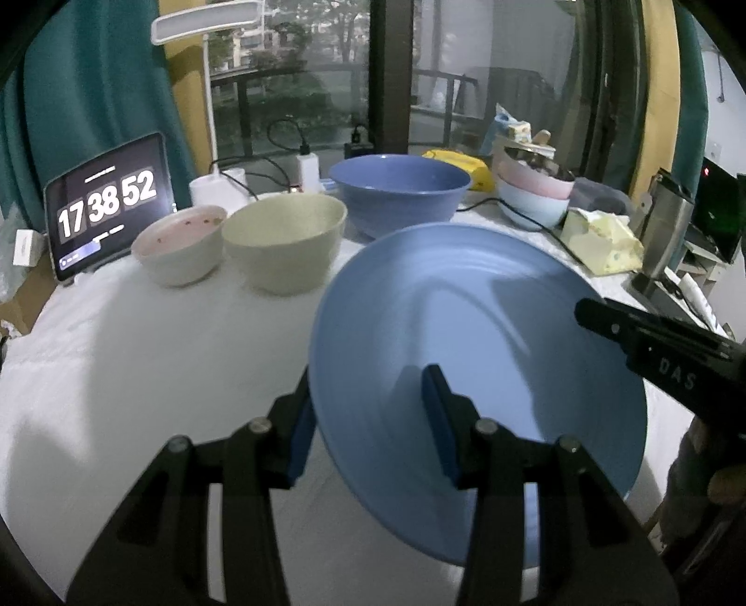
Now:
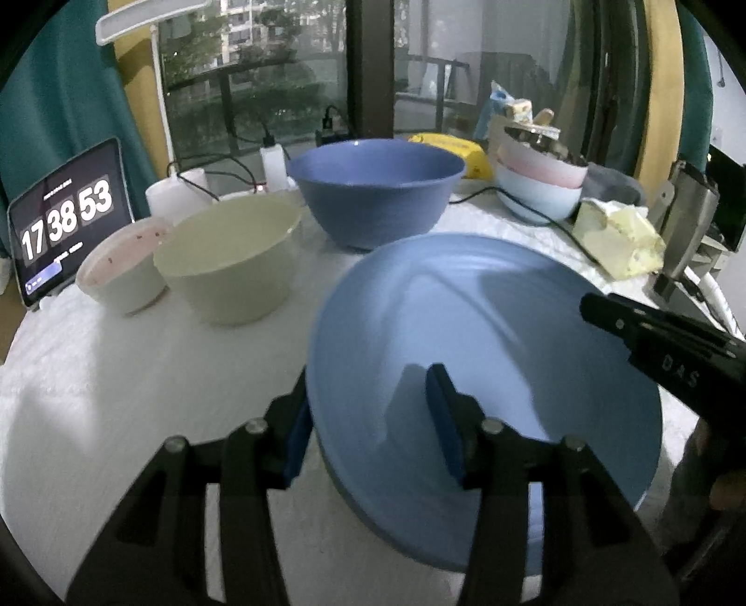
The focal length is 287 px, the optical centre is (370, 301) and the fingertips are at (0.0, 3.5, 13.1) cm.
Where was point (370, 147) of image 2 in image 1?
[394, 160]
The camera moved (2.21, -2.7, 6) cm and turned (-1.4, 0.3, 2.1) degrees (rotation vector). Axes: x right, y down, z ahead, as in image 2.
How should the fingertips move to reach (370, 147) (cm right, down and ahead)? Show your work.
In image 1: (394, 160)
Lens distortion: too large to triangulate
Estimated depth ≈ 29.3 cm
Right of the camera ≈ 0.0 cm
Down from the camera ≈ -17.6 cm
Offset = (right, down, depth) - fingertips = (0.0, -17.6, 29.3) - (0.0, 3.5, 13.1) = (0.0, -21.1, 16.2) cm
Between the fingers? no
